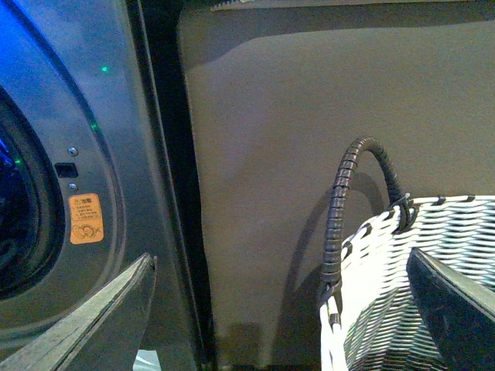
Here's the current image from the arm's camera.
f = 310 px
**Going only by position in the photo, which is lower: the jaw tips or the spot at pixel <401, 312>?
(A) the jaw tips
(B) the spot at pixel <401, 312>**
(B) the spot at pixel <401, 312>

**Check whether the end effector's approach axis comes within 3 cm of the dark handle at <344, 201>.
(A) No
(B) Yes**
(A) No

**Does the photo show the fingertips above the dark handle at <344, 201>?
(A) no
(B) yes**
(A) no

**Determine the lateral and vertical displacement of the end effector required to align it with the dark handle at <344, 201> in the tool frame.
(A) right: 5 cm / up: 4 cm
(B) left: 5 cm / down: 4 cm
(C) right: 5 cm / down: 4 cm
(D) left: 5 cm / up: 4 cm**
(C) right: 5 cm / down: 4 cm

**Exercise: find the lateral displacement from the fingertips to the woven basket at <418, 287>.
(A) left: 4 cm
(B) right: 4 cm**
(B) right: 4 cm

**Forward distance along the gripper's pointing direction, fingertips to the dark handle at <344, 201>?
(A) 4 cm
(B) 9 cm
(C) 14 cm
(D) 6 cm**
(B) 9 cm

